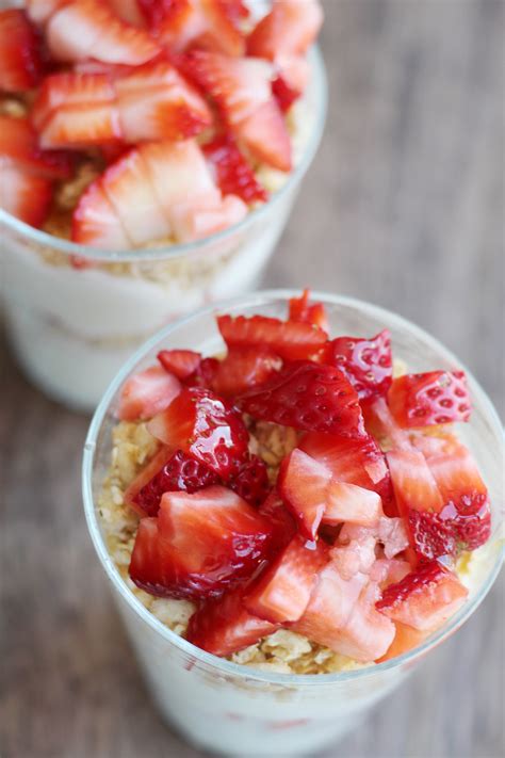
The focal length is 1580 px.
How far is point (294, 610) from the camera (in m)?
0.28
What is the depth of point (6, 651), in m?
0.37
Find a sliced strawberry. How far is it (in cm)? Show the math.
Location: (199, 544)
Endpoints: (130, 567), (267, 521)
Apparent span = √((267 − 130)² + (567 − 521)²) = 145 px
True span ≈ 2.6 cm
Depth = focal length × true span / apparent span = 1580 × 2.6 / 145 = 28.3 cm
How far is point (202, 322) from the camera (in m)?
0.33
